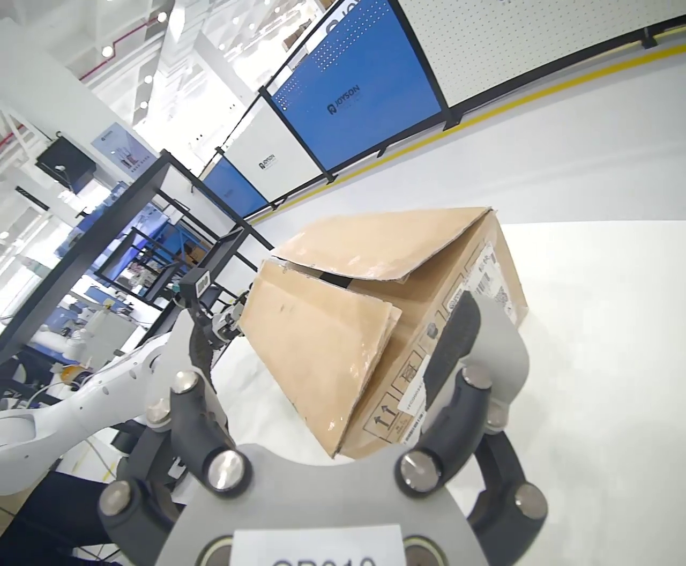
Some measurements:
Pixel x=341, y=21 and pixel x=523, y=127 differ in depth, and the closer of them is pixel x=523, y=127.
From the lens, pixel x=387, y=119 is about 7.3 feet away.
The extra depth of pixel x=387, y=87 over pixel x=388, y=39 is 0.9 feet.
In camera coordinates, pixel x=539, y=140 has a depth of 4.3 feet.
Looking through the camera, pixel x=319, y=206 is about 9.5 feet away.
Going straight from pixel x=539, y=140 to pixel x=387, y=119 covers 4.3 feet.
